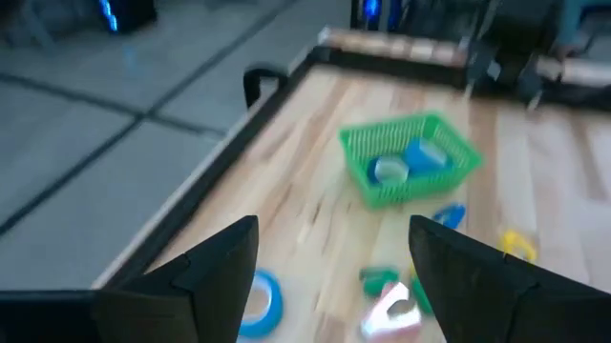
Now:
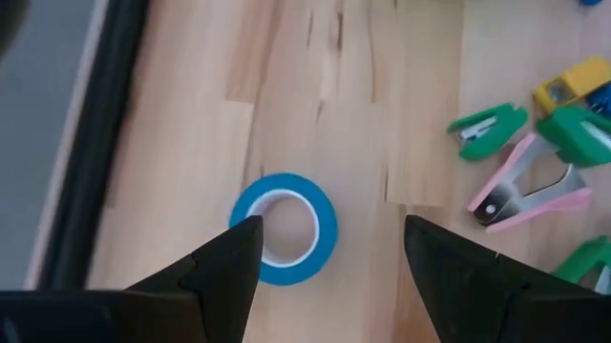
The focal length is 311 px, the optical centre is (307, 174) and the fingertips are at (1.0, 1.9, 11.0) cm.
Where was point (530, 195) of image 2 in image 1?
[393, 320]
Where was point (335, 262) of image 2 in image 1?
[275, 336]
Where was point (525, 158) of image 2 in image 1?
[394, 298]
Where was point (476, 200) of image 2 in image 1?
[364, 318]
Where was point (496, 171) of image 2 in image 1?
[377, 303]
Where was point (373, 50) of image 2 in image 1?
[330, 227]
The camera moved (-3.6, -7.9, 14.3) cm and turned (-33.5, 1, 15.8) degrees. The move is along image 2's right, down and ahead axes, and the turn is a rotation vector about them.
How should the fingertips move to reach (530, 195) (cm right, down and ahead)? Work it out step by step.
In image 1: (393, 320)
Lens distortion: small
Without the rotation = (393, 320) rotated by (33.5, -1, -15.8) degrees = (391, 105)
Shift in x = 391 - 530 = -139 px
Pixels from centre = 391 - 307 = 84 px
Depth = (focal length * move right - pixels from centre * move ahead) / shift = (311 * (-3.6) - 84 * 14.3) / (-139) = (-1119.6 - 1201.2) / (-139) = -2320.8 / (-139) = 16.7 cm
Right of the camera ~ 12.2 cm
Down from the camera ~ 1.2 cm
From the fingertips = (right, down, depth) - fingertips = (12.2, 1.2, 16.7) - (1.0, 1.9, 11.0) = (11.2, -0.7, 5.7) cm
Would the fingertips close on that exact spot? no
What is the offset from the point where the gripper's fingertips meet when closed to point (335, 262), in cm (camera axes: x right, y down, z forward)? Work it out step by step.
In image 1: (275, 336)
Lens distortion: small
Without the rotation = (275, 336) rotated by (33.5, -1, -15.8) degrees = (290, 146)
Shift in y = 146 - 262 = -116 px
Pixels from centre = 146 - 174 = -28 px
Depth = (focal length * move down - pixels from centre * move ahead) / shift = (311 * (-7.9) - (-28) * 14.3) / (-116) = (-2456.9 - (-400.4)) / (-116) = -2056.5 / (-116) = 17.7 cm
Right of the camera = (x - centre x) * depth / focal length = (335 - 307) * 17.7 / 311 = 1.6 cm
Down from the camera = (y - centre y) * depth / focal length = (262 - 174) * 17.7 / 311 = 5.0 cm
From the fingertips = (right, down, depth) - fingertips = (1.6, 5.0, 17.7) - (1.0, 1.9, 11.0) = (0.6, 3.1, 6.7) cm
Would the fingertips close on that exact spot? no
